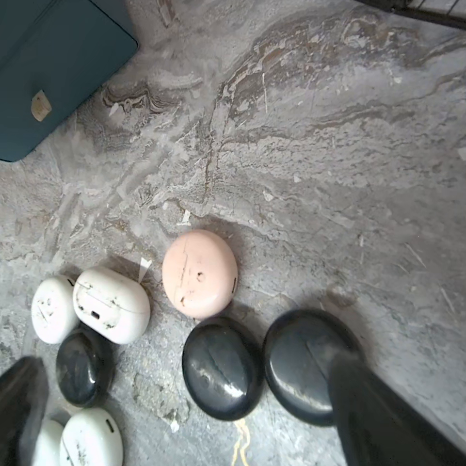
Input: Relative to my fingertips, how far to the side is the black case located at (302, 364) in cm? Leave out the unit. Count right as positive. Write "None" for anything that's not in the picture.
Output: 5.3
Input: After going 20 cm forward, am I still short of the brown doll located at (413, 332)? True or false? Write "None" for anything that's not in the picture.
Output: None
